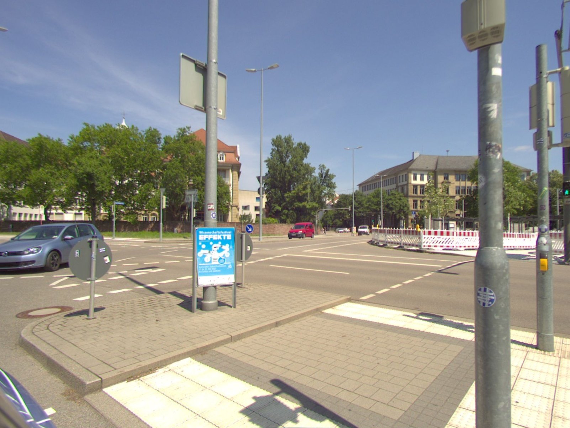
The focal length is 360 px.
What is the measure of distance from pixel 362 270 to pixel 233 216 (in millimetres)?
70668

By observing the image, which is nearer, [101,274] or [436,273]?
[436,273]

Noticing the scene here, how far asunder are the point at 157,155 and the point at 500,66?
66.0 meters

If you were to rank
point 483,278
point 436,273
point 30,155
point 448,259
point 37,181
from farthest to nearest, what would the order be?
1. point 30,155
2. point 37,181
3. point 448,259
4. point 436,273
5. point 483,278

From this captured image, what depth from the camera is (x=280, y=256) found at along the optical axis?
50.5ft

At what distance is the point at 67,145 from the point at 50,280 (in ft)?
196

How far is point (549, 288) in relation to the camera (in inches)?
303

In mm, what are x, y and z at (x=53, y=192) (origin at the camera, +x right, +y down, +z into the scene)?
(-38464, -3455, 60429)

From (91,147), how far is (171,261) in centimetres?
5513

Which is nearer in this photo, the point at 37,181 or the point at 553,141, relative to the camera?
the point at 553,141

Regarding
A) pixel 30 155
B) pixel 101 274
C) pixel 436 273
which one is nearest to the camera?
pixel 436 273

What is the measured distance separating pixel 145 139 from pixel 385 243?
53.7 m

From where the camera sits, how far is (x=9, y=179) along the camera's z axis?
60712 mm

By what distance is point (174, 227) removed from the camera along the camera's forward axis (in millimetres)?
65543

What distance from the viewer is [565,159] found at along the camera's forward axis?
13953 millimetres

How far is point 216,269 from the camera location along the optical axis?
11385mm

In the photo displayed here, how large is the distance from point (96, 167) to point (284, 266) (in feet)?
149

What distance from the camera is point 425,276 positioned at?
940 centimetres

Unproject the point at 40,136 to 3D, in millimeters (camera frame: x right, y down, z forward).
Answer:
(-40288, -12409, 59941)

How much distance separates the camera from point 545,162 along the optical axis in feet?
13.0

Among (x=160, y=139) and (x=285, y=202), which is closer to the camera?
(x=160, y=139)

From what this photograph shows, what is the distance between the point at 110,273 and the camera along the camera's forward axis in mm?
11006

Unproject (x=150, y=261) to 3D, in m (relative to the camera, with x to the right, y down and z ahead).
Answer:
(-5.18, 1.79, 13.92)
